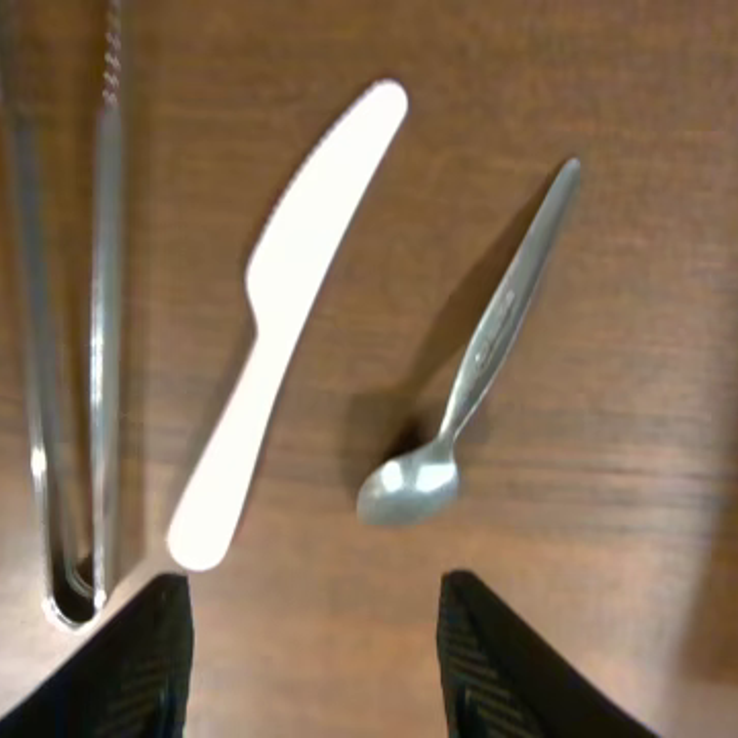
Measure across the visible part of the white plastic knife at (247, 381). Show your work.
Physical span ≈ 17.5 cm
Opposite edges: (175, 559), (366, 90)
Span in the image = sqrt((366 - 175)^2 + (559 - 90)^2) = 506 px
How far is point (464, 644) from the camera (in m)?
0.079
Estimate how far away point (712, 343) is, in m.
0.196
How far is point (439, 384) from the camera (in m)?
0.213
